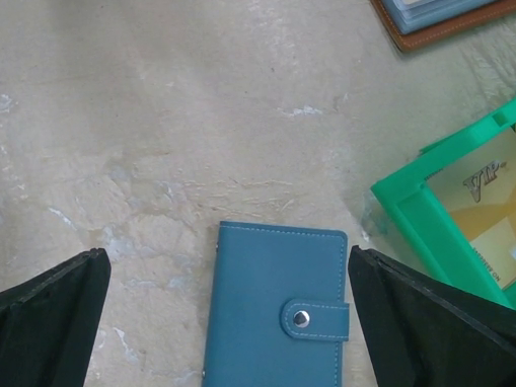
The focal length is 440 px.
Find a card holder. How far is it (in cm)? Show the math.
Position in the image: (279, 310)
Opposite edges: (210, 309), (348, 321)
Size in the image = √((348 - 210)² + (321 - 309)²) = 139 px
Real size ≈ 7.9 cm
Distance = focal length · real size / size in the image = 440 · 7.9 / 139 = 25.0 cm
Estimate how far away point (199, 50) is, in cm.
30.0
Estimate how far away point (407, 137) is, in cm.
29.7
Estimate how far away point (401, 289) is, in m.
0.104
